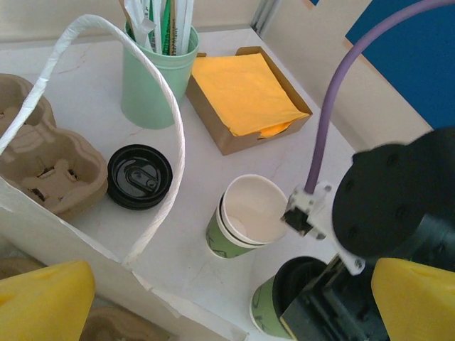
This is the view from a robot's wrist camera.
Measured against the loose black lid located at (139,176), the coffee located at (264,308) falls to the right in the image.
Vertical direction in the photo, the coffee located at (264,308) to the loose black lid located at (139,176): up.
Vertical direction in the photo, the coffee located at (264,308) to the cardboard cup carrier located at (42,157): up.
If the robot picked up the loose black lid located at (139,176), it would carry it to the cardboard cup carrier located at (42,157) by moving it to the left in the frame.
